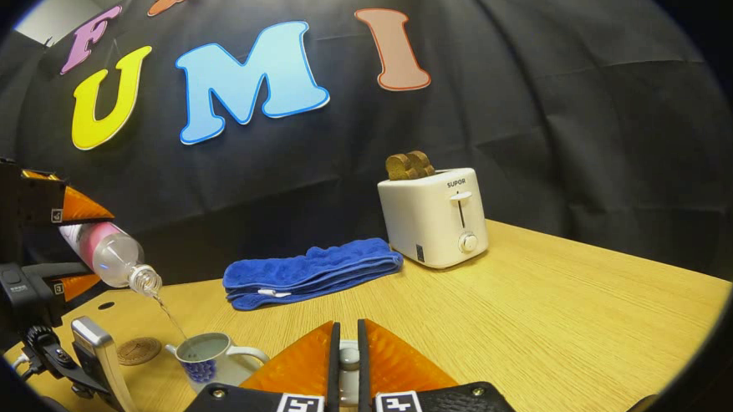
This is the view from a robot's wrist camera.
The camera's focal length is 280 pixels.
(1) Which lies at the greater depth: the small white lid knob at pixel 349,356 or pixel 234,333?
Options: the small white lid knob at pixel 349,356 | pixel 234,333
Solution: pixel 234,333
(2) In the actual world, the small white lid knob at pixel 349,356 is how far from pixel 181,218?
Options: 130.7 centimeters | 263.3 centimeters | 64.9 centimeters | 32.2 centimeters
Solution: 64.9 centimeters
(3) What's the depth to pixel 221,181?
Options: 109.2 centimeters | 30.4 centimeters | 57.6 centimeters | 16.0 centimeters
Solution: 57.6 centimeters
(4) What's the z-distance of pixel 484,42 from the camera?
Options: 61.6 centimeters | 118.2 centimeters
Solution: 61.6 centimeters
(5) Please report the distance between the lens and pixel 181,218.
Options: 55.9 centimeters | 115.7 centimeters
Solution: 55.9 centimeters
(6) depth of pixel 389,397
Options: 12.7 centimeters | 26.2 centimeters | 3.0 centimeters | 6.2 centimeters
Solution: 6.2 centimeters
